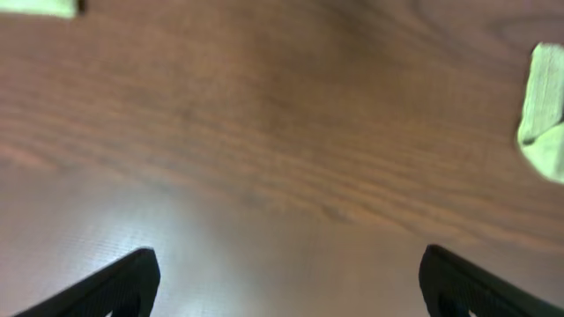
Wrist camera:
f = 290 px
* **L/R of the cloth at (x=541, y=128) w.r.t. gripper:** Right.
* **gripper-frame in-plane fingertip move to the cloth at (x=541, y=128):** 0.30 metres to the right, then 0.04 metres down.
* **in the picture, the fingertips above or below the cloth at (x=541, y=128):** Below.
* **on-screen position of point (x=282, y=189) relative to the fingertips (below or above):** Above.
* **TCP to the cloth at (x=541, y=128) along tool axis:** 0.24 metres.
